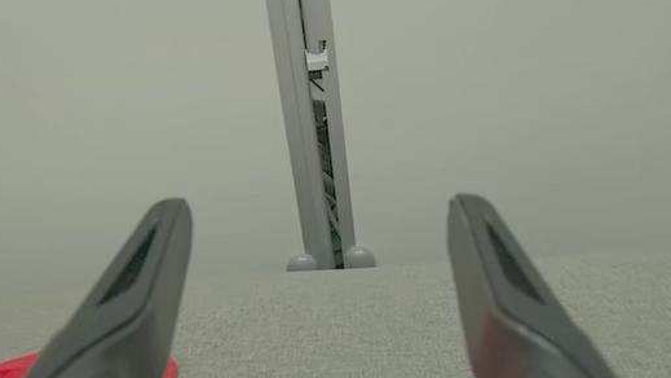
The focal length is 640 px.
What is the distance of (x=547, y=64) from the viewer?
2.301 feet

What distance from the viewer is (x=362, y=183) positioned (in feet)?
2.516

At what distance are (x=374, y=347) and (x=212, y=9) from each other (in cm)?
45.1

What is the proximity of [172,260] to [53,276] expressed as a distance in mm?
808

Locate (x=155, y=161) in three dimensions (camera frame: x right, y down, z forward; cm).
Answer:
(-21.8, -3.4, 75.6)

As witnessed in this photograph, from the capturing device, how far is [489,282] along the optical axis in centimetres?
8.8

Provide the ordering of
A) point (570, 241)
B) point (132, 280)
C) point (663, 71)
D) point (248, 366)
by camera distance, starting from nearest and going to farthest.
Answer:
point (132, 280), point (248, 366), point (663, 71), point (570, 241)

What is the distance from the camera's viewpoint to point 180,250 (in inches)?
3.77

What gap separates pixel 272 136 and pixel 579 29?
0.359 metres

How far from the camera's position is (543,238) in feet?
2.551

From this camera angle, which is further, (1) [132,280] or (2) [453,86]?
(2) [453,86]

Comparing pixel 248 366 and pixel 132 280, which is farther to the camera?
pixel 248 366

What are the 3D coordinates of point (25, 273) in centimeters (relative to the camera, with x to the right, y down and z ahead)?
(-40.5, 11.0, 81.5)

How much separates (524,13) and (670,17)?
0.153 metres

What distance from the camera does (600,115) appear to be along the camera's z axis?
0.720 meters

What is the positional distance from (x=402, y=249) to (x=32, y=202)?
1.523 feet

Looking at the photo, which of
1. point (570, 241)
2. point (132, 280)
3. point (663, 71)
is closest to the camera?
point (132, 280)

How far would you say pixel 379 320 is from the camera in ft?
1.356

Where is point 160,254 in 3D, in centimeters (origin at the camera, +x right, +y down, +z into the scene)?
(-2.5, 0.9, 9.1)

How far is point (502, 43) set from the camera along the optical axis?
0.695 meters

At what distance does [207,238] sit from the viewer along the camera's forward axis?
0.789 m

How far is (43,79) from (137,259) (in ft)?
2.352

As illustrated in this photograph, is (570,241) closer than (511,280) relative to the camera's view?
No
